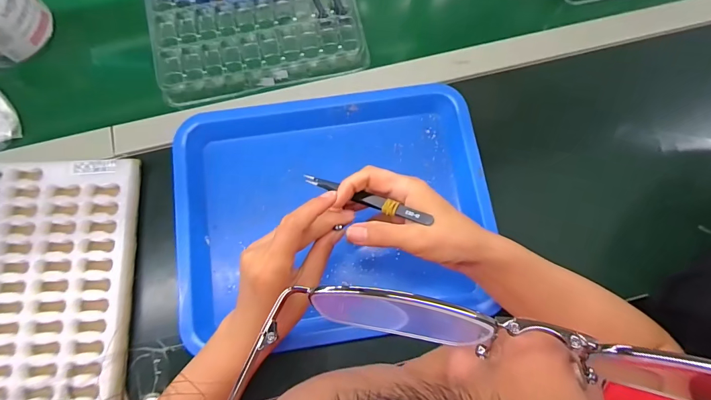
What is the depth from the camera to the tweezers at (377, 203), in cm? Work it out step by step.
Edges: (305, 181), (434, 219)
True size across the view: about 11.7 cm
Size in the image = sqrt((434 - 305)^2 + (219 - 181)^2) = 134 px
Focal length: about 380 px
Depth = focal length * true size / size in the image = 380 * 11.7 / 134 = 33.2 cm
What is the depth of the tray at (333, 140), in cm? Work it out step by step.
Edges: (173, 216), (495, 216)
True size across the view: about 35.3 cm
Size in the image = 495 - 173 = 322 px
Depth = focal length * true size / size in the image = 380 * 35.3 / 322 = 41.7 cm
